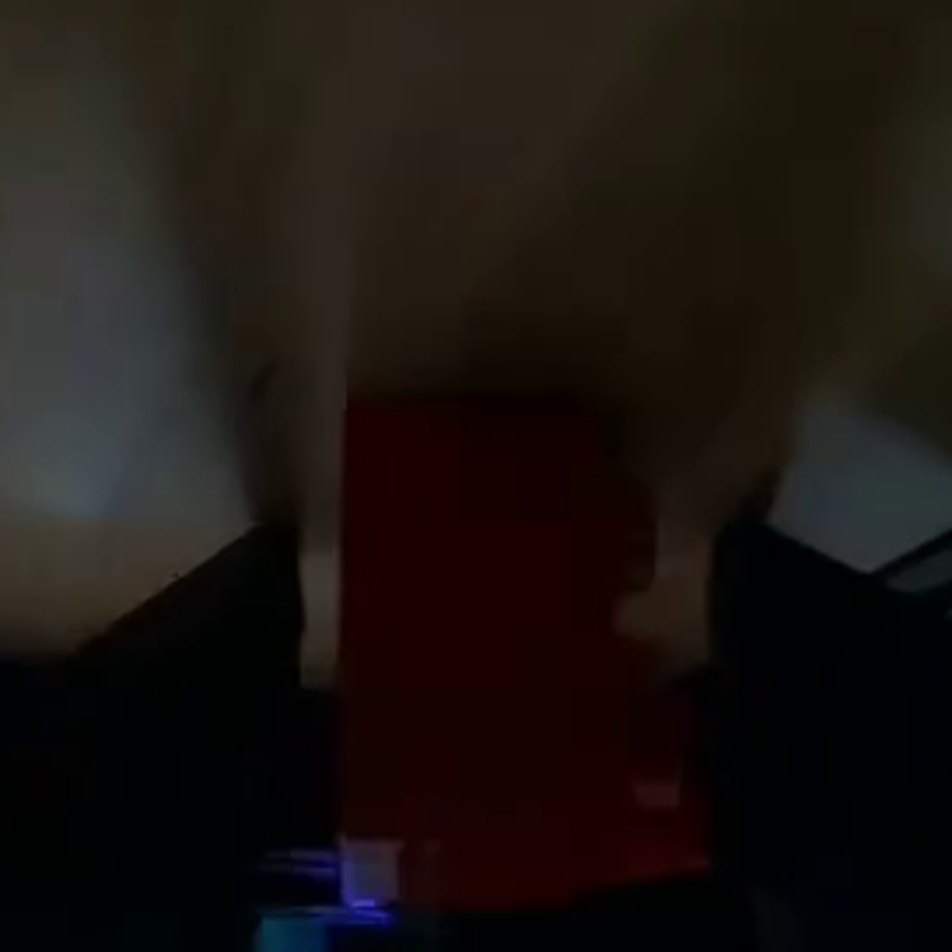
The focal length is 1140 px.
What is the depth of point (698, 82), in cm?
6.2
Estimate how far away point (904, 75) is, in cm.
6.1
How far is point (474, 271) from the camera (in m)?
0.076
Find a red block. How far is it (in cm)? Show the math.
Position in the image: (477, 652)
Edge pixels: (512, 400), (524, 904)
Apparent size = sqrt((524 - 512)**2 + (904 - 400)**2) = 504 px
True size ~ 3.7 cm
Depth = focal length * true size / apparent size = 1140 * 3.7 / 504 = 8.4 cm
